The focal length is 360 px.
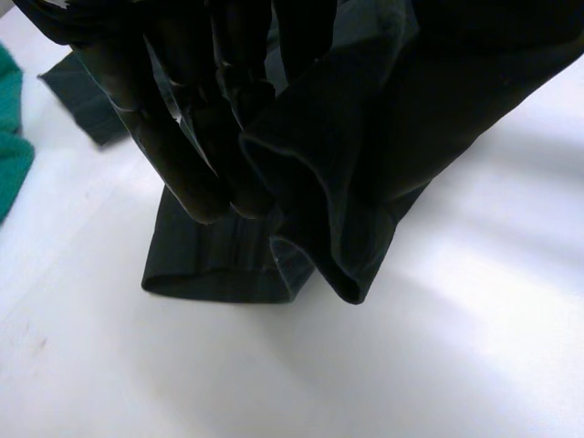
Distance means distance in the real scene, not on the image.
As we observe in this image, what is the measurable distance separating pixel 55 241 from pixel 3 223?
64mm

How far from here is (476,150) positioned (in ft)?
0.758

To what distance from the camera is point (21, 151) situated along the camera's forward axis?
34.6 centimetres

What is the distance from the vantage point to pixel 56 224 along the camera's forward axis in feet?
0.992

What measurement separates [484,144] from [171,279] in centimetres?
22.7

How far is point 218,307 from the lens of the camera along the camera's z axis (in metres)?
0.231

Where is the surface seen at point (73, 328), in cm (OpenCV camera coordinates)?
(-15.6, 7.5, 25.2)

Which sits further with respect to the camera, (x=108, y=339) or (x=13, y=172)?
(x=13, y=172)

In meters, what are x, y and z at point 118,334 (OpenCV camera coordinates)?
(-0.119, 0.076, 0.241)

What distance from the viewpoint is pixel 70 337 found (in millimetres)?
249

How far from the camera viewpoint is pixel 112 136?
33.5 centimetres

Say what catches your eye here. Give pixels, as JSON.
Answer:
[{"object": "cloth", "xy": [365, 137]}]

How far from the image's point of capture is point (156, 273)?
0.246m

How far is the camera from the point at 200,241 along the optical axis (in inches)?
9.90

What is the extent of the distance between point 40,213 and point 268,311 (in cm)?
23.4

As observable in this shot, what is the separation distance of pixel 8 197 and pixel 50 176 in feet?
0.136
